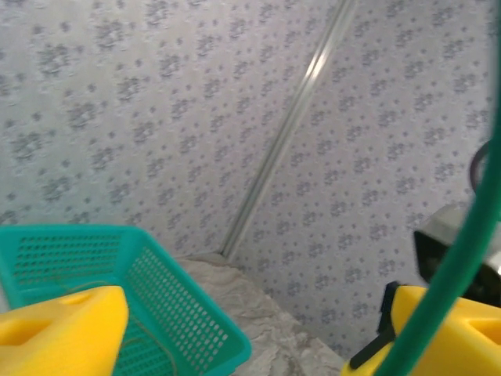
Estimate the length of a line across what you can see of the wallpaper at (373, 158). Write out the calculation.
Real size ≈ 43.8 cm
Opposite edges: (302, 123), (460, 201)
Size in the image = √((460 − 302)² + (201 − 123)²) = 176 px
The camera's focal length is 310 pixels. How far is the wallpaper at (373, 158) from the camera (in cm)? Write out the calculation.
Distance = focal length × real size / size in the image = 310 × 43.8 / 176 = 77.1 cm
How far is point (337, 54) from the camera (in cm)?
84.7
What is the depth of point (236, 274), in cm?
85.7
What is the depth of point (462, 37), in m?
0.690
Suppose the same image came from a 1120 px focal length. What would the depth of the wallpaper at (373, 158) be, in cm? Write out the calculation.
Distance = focal length × real size / size in the image = 1120 × 43.8 / 176 = 278.7 cm
